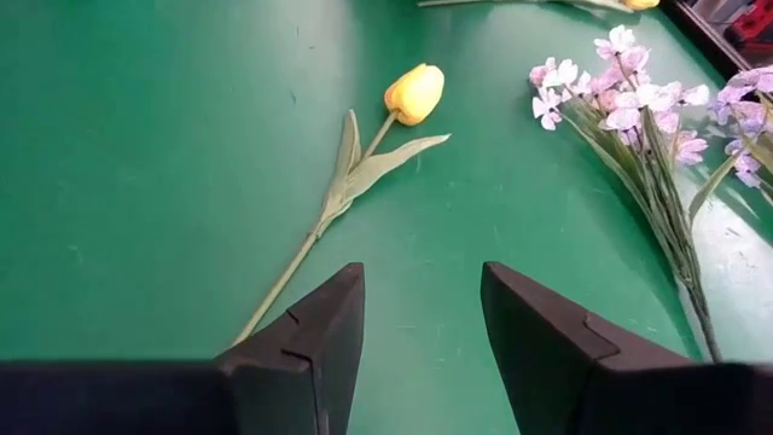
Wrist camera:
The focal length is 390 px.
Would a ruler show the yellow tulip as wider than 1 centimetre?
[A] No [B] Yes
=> B
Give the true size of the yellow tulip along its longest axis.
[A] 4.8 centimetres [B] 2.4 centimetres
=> A
